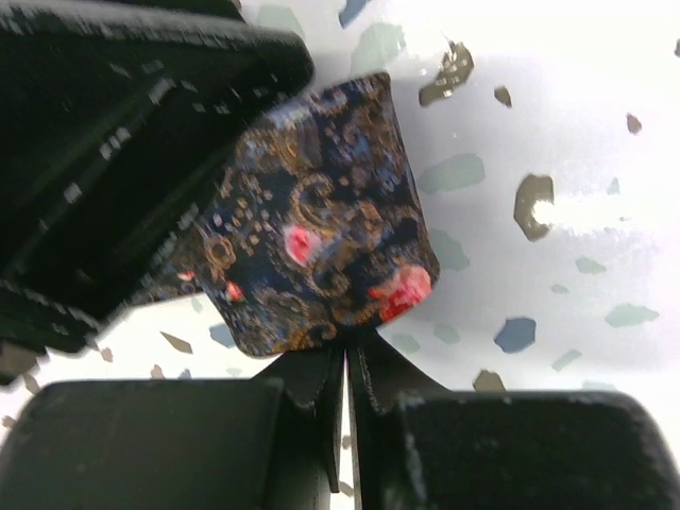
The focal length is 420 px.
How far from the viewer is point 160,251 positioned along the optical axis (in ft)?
0.315

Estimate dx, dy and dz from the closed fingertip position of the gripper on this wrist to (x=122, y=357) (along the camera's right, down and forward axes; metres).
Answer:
(-0.117, 0.033, 0.069)

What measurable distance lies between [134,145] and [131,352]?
162 mm

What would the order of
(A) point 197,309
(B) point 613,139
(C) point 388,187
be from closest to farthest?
(C) point 388,187, (B) point 613,139, (A) point 197,309

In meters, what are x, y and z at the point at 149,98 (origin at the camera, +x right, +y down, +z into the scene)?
(-0.040, -0.033, 0.083)

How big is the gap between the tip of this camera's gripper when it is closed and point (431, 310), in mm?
32

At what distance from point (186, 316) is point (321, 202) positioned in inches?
5.16

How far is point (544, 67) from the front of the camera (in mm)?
112

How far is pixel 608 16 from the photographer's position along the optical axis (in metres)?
0.104

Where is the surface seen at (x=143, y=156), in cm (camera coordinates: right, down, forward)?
(-4.3, -2.2, 8.7)

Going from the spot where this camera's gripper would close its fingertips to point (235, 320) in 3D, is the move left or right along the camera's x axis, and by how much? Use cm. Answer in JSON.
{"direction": "left", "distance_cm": 2.6}

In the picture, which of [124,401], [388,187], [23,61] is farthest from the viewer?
[388,187]

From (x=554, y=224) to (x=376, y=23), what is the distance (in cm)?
8.0

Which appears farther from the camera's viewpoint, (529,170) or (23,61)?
(529,170)

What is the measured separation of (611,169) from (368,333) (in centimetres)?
8.3

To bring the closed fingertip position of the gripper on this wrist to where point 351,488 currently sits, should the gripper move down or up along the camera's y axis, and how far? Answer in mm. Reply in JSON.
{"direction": "down", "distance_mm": 20}

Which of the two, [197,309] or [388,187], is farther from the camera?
[197,309]

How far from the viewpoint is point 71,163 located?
0.079 metres

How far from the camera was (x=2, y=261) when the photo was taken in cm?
7.5

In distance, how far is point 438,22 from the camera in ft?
0.381

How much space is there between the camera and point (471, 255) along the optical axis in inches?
5.47

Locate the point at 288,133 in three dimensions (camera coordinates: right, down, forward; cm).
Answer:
(-1.2, -2.5, 8.2)

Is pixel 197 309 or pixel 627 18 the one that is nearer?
pixel 627 18

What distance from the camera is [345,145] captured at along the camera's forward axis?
0.086m

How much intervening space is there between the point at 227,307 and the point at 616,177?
4.40 inches

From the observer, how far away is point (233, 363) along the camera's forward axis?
0.636 feet

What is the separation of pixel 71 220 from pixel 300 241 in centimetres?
4.6
